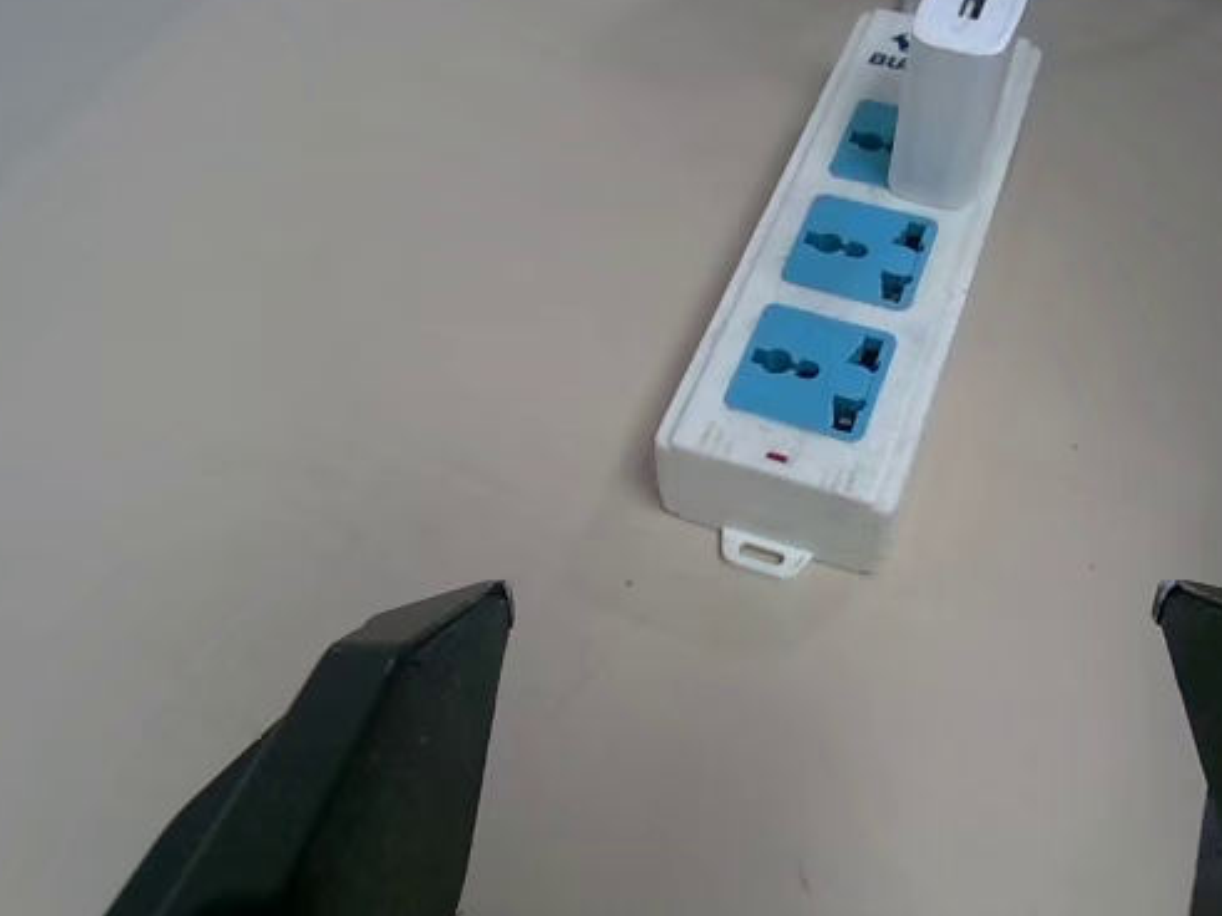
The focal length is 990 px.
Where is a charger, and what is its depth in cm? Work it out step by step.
Location: (961, 80)
Endpoints: (907, 67), (1001, 91)
Size in pixels = √((1001 − 907)² + (91 − 67)²) = 97 px
Physical size ≈ 2.3 cm
Depth = focal length × physical size / size in pixels = 990 × 2.3 / 97 = 23.5 cm
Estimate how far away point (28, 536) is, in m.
0.25
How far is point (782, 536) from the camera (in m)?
0.24
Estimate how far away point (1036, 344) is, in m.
0.28
